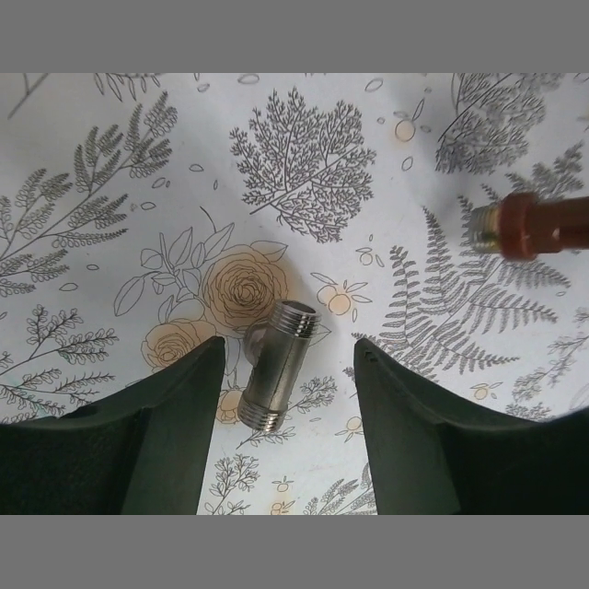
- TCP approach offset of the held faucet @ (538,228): 2.0 centimetres
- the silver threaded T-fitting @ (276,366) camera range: 13.8 centimetres
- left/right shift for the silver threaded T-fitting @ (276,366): 0.4 centimetres left
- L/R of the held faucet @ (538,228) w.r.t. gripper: right
